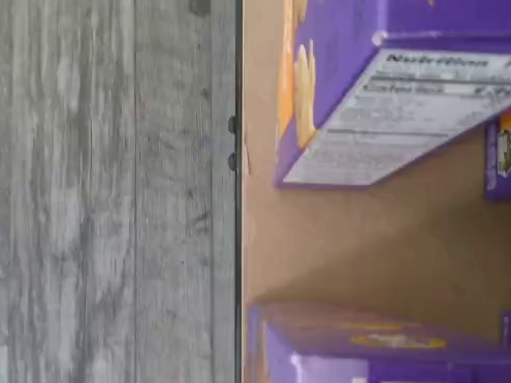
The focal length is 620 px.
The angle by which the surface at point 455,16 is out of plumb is 87°.
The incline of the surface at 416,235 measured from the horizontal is 0°.
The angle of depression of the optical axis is 82°.
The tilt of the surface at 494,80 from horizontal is 90°.
